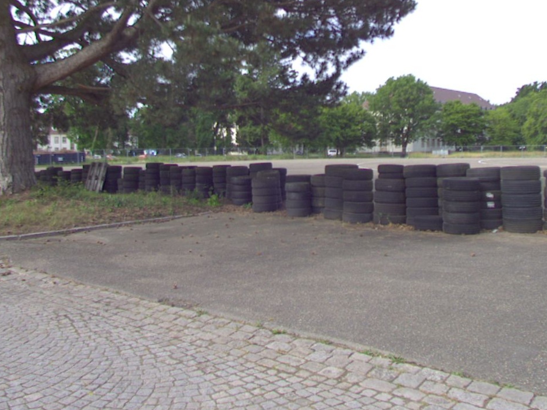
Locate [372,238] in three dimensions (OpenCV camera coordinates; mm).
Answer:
(1638, 532, 9623)

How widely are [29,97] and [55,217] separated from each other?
154 inches

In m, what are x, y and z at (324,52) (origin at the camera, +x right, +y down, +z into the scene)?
(1.29, -3.67, 14.12)

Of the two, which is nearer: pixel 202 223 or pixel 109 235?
pixel 109 235

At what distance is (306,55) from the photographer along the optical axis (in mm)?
15107

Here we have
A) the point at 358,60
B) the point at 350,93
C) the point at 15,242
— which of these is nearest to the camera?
the point at 15,242

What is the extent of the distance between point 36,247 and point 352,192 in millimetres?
5997

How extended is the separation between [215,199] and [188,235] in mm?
6968

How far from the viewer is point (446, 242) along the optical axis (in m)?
9.00

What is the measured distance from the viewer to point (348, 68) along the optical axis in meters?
14.8

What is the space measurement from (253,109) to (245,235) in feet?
21.6

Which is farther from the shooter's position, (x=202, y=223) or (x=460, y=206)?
(x=202, y=223)

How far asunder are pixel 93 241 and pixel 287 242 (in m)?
3.56

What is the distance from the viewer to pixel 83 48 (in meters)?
16.5

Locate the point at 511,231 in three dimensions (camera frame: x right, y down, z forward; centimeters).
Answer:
(406, 43, 992)

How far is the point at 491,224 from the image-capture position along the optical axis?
1005cm

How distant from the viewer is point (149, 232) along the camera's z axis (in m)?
11.3

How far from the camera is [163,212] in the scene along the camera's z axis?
1346 cm

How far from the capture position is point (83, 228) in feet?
38.0

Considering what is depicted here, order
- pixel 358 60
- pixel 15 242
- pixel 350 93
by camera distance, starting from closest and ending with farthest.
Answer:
pixel 15 242
pixel 358 60
pixel 350 93

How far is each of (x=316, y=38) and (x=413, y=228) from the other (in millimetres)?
5434

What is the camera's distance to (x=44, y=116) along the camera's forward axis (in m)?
21.9
